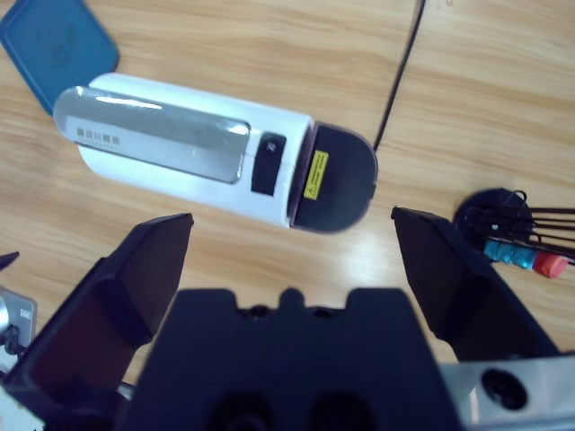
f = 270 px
- Work out how far point <133, 196> is from the camera's viewpoint. A rough figure will do. Answer in a sentence.
- Looking through the camera, point <133, 196> is about 46 cm away.
- So is point <224, 27> further from the camera than 60 cm, would you say?
- No.
- Say the depth of point <60, 58>. A rough figure will do. Answer in a sentence.
- The camera sees point <60, 58> at a depth of 44 cm.
- How far away from the viewer does point <139, 65> sit? A rough figure will do. Answer in a sentence.
- The estimated depth of point <139, 65> from the camera is 43 cm.
- depth from camera for point <172, 31>
A rough figure will do. Answer in a sentence.
- The scene depth at point <172, 31> is 42 cm.
- i need the depth for point <13, 145>
A rough figure will do. Answer in a sentence.
- The camera sees point <13, 145> at a depth of 47 cm.
- Tell me the distance from the viewpoint to point <42, 13>. A rough figure will do. Answer in a sentence.
- In this image, the depth of point <42, 13> is roughly 44 cm.
